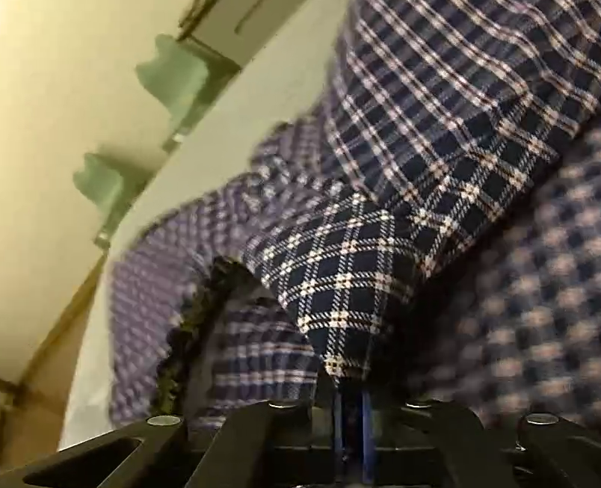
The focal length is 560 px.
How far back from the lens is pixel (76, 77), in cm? 216.7
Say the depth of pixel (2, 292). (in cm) 364.5
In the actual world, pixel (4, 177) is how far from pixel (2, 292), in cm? 133.2
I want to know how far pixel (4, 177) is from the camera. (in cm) 267.2
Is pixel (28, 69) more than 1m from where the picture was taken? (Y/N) Y.
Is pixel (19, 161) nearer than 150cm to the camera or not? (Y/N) N.
